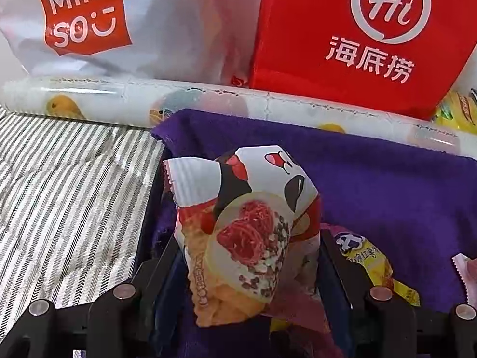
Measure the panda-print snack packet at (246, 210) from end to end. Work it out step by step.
True span ≈ 5.5 cm
Endpoints: (237, 149), (262, 312)
Span in pixels = √((262 − 237)² + (312 − 149)²) = 165 px
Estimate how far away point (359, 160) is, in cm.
26.5
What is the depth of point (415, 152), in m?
0.269
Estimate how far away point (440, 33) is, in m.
0.237
